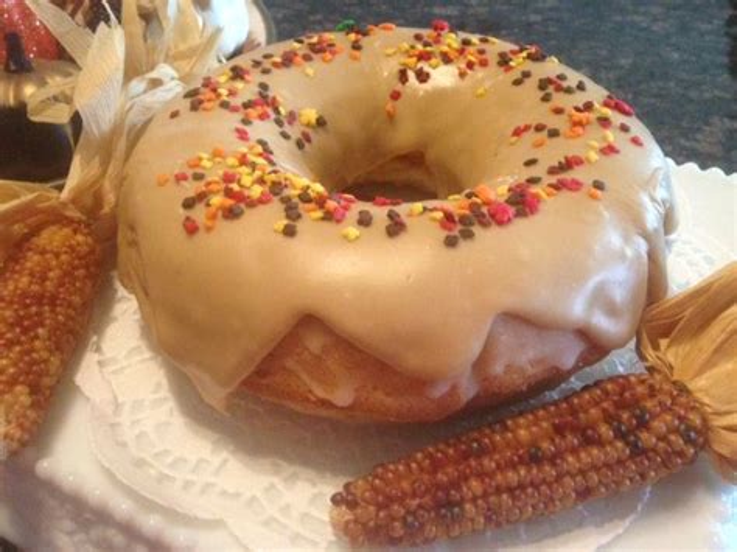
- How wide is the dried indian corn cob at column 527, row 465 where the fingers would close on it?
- 1.6in.
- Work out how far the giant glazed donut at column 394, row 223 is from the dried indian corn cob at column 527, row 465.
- 4.5in.
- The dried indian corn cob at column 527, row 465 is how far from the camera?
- 23.4in.
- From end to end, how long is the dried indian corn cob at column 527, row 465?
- 6.1in.
